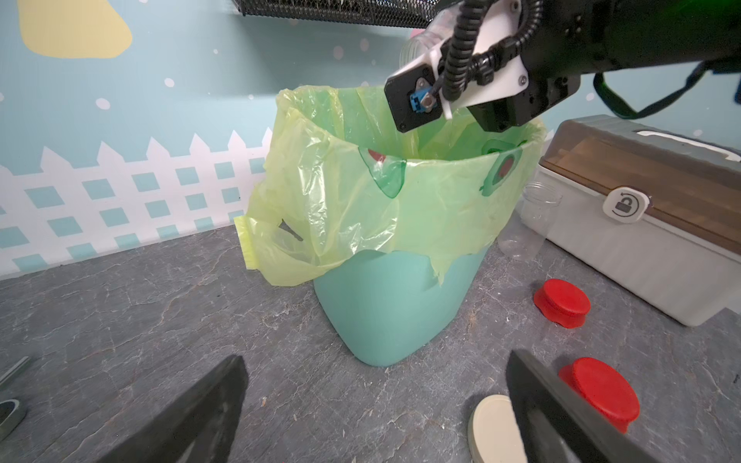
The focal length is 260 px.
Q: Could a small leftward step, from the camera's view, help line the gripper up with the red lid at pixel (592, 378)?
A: no
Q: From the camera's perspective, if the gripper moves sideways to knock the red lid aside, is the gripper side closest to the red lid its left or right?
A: right
